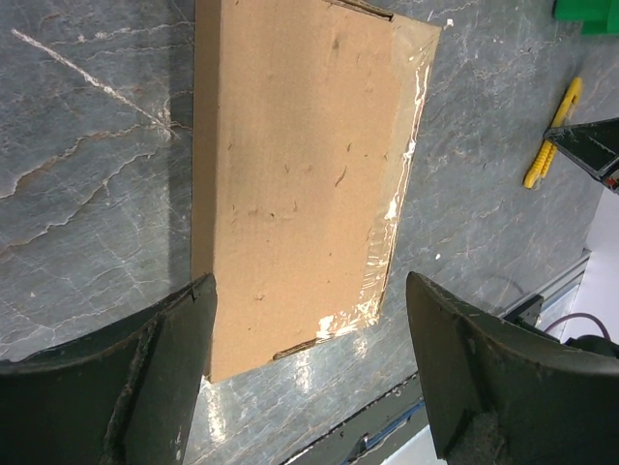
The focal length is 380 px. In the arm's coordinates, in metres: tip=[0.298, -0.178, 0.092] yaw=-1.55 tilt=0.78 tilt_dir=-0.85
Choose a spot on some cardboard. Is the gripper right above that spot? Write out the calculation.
Cardboard: at (310, 86)
Spot straight below the gripper: (246, 240)
Error right in the image ≈ 0.036 m
Error up in the image ≈ 0.070 m
Image right, in the arm's axes = (cos(yaw), sin(yaw)) = (cos(-1.55), sin(-1.55)) = (0.021, -1.000)
Image up, in the arm's axes = (-sin(yaw), cos(yaw)) = (1.000, 0.021)
Move = error right × image right + error up × image up = 0.036 × (0.021, -1.000) + 0.070 × (1.000, 0.021) = (0.071, -0.035) m
Goal = tip + move = (0.298, -0.178) + (0.071, -0.035) = (0.369, -0.213) m
Length of the move = √(0.071² + (-0.035)²) = 0.079 m
Lined up (within 0.02 m)? 0.079 ≥ 0.02, so no
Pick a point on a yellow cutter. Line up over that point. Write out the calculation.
Yellow cutter: at (540, 167)
Spot straight below the gripper: (246, 240)
Error right in the image ≈ 0.384 m
Error up in the image ≈ -0.021 m (measured in the arm's xy plane; from this camera angle, the point appears above the landing spot)
Image right, in the arm's axes = (cos(yaw), sin(yaw)) = (cos(-1.55), sin(-1.55)) = (0.021, -1.000)
Image up, in the arm's axes = (-sin(yaw), cos(yaw)) = (1.000, 0.021)
Move = error right × image right + error up × image up = 0.384 × (0.021, -1.000) + (-0.021) × (1.000, 0.021) = (-0.013, -0.384) m
Goal = tip + move = (0.298, -0.178) + (-0.013, -0.384) = (0.285, -0.562) m
Length of the move = √((-0.013)² + (-0.384)²) = 0.384 m
Lined up already (within 0.02 m)? 0.384 ≥ 0.02, so no
